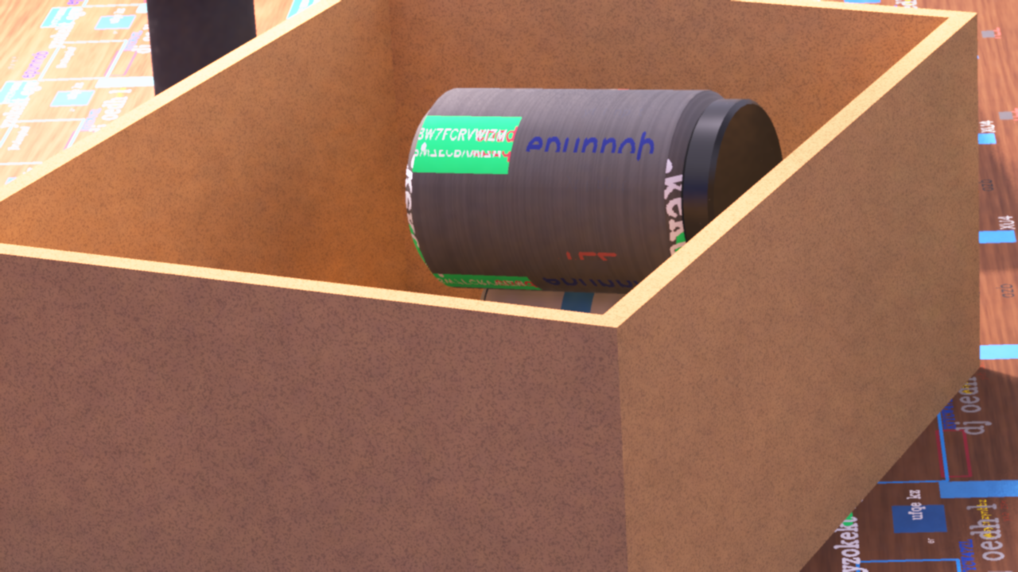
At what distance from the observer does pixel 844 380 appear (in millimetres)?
1507

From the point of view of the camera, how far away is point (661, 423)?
132.9 cm

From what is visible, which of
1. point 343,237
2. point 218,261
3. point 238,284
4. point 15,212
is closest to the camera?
point 238,284

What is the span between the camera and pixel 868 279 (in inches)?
59.87

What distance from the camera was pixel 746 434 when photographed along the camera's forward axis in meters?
1.41

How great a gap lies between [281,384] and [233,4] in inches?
22.46

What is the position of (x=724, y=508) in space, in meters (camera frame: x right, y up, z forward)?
(0.083, -0.085, 1.396)

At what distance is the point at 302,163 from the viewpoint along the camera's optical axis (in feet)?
5.49

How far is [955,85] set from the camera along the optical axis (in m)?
1.60

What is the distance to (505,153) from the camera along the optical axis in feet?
5.10

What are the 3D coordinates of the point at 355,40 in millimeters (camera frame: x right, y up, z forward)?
(-72, 116, 1708)

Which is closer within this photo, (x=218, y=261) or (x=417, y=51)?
(x=218, y=261)

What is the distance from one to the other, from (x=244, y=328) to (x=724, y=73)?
392mm

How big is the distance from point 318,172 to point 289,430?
0.35m

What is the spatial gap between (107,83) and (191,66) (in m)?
0.28

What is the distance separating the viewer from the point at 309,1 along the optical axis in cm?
230.7

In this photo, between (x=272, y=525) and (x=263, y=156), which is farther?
(x=263, y=156)

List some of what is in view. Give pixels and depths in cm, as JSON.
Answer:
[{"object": "jar", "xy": [576, 182], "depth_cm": 153.6}]
